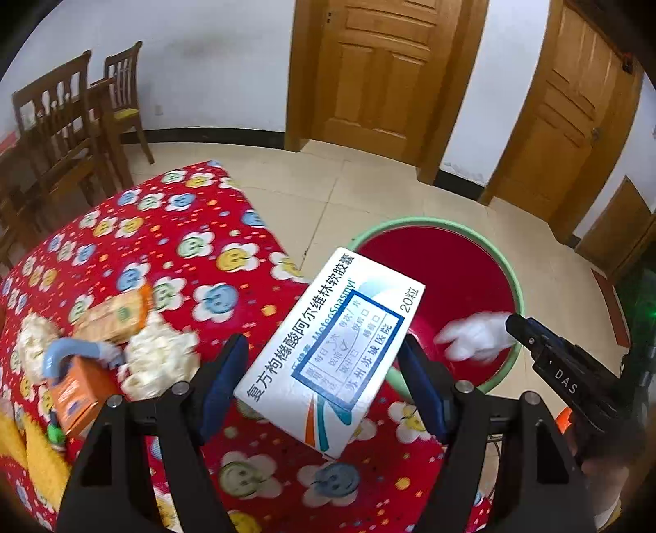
1. Estimate depth: the red bin. (in cm) Answer in JSON.
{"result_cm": 36.8}
2. how far between the white medicine box at (332, 357) and the red bin at (455, 287)
(in cm) Answer in JSON.
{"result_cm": 34.3}
3. Not the length, the width: how wide is the white medicine box (cm)? Answer in JSON.
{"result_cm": 4.7}
